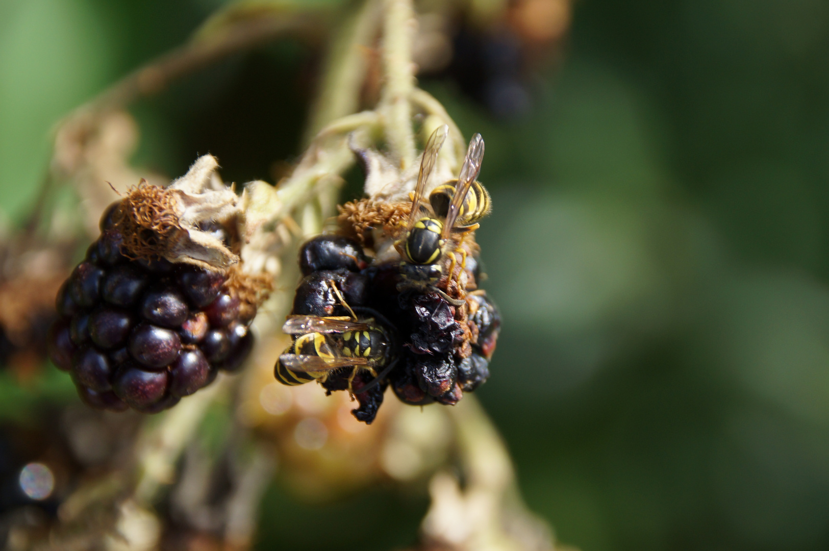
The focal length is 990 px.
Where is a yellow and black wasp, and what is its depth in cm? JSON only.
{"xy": [444, 216], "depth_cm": 9.0}
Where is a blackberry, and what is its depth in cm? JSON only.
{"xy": [405, 312], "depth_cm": 8.6}
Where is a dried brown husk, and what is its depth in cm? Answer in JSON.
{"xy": [182, 220], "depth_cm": 8.6}
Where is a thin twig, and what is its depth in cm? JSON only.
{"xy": [199, 56], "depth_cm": 12.4}
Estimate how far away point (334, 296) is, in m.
0.08
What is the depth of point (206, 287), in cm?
8.7
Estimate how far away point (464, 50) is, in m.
0.16
